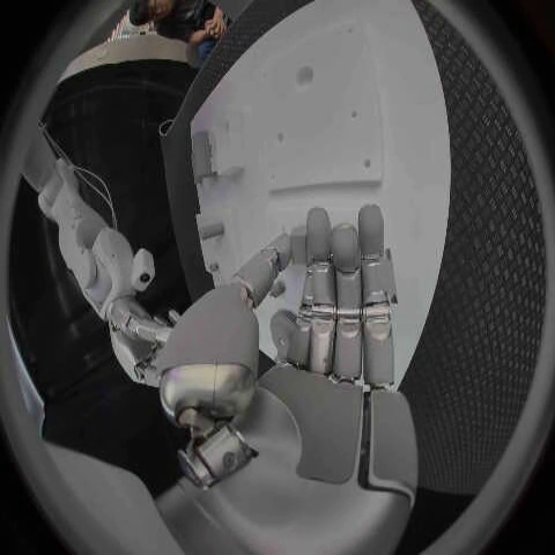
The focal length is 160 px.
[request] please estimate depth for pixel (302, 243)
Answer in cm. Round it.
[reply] 12
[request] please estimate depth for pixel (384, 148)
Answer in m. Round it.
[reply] 0.08
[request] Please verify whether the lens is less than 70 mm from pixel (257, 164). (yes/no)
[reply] No.
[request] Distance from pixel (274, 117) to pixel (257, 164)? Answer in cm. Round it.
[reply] 5
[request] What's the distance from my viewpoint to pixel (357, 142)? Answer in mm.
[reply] 85
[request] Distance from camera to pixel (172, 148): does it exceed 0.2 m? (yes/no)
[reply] Yes.
